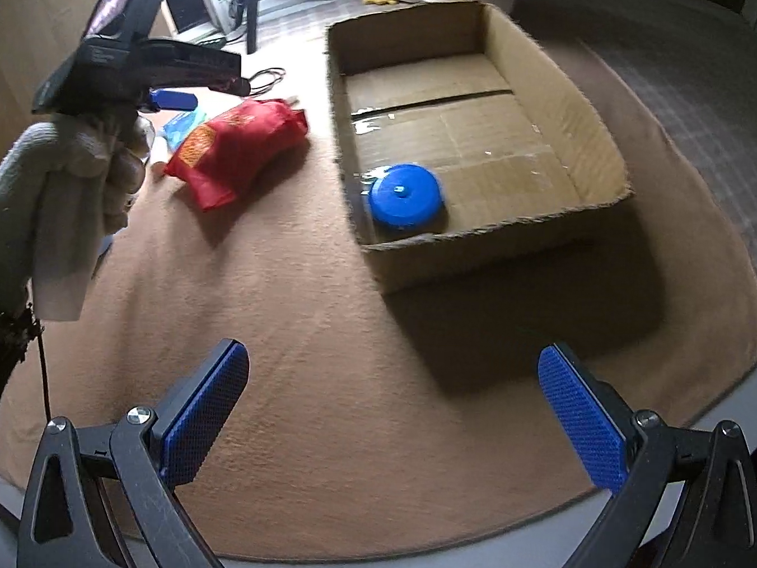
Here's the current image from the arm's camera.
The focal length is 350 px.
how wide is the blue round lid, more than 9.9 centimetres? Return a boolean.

false

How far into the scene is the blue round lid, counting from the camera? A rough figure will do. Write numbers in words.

twenty-three centimetres

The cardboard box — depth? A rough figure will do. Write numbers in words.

thirty centimetres

